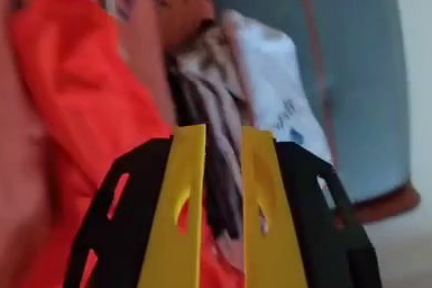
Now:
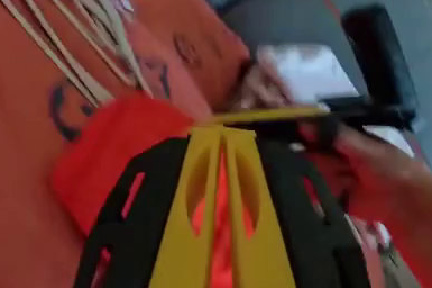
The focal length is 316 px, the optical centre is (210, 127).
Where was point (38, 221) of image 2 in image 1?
out of view
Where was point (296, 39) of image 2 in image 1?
[263, 19]
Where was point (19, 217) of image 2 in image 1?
out of view
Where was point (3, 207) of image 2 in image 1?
out of view
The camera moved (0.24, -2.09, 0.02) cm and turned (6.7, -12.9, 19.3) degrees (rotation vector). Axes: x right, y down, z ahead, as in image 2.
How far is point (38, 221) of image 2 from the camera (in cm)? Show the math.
Match in image 1: out of view, so can't triangulate
Estimated depth ~ 14.9 cm
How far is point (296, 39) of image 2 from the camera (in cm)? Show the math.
Match in image 1: (263, 19)
Lens distortion: small
Without the rotation = (263, 19) rotated by (-6.7, 12.9, -19.3) degrees = (301, 31)
Shift in y = 31 - 39 = -8 px, too small to triangulate
Estimated depth ~ 75.6 cm
